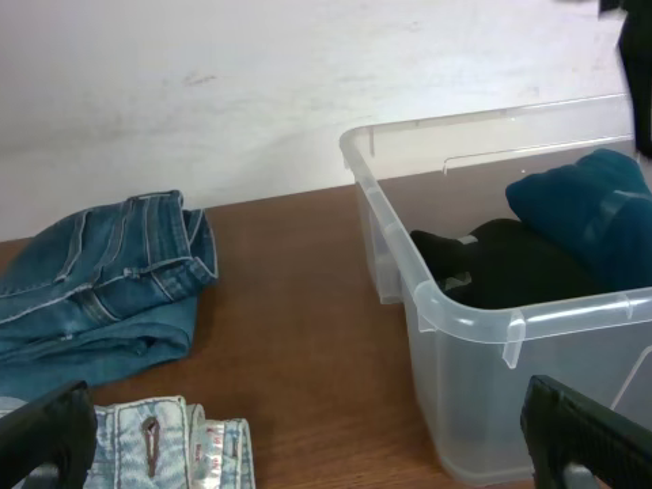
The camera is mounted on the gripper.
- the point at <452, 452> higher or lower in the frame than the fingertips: lower
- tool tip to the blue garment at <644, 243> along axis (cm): 20
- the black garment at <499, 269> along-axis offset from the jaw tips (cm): 20
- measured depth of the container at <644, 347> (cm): 19
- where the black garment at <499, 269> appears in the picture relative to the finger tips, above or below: above
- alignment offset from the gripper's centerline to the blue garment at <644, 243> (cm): right: 23; down: 6
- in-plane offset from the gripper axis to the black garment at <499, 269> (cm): right: 13; down: 8
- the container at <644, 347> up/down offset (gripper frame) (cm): down: 5
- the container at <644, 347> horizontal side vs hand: right
